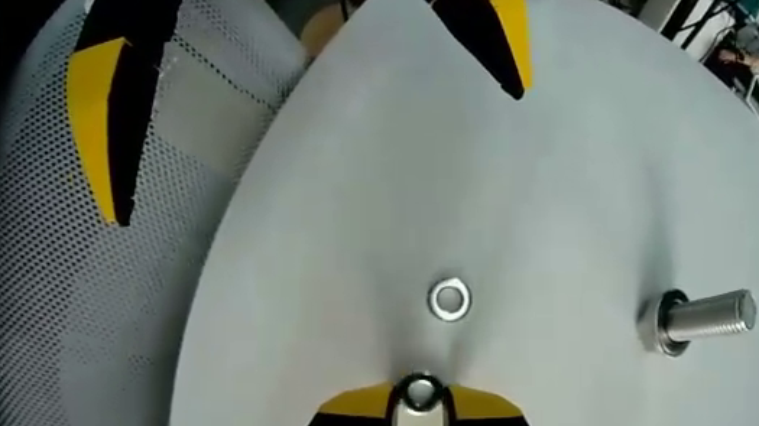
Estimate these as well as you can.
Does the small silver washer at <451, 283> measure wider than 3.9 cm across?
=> nope
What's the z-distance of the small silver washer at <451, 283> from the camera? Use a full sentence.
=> Relative to the camera, the small silver washer at <451, 283> sits at a depth of 133 mm.
